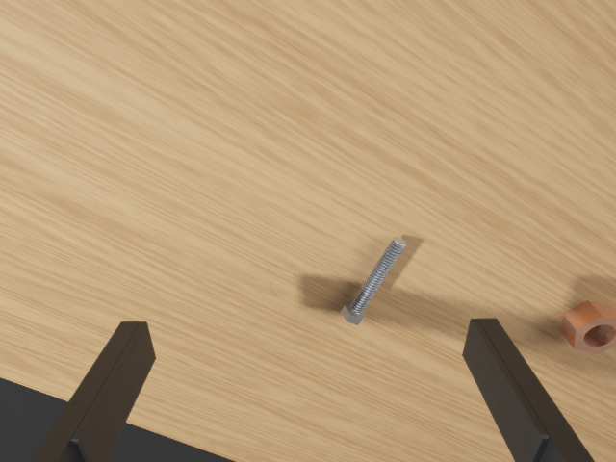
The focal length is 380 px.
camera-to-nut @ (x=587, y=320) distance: 0.155 metres
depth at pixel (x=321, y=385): 0.193 metres
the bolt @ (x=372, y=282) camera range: 0.152 metres
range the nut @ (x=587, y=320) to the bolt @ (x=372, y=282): 0.090 metres
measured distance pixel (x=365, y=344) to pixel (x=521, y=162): 0.101 metres
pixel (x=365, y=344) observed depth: 0.178 metres
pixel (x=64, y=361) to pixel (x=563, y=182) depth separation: 0.054 metres
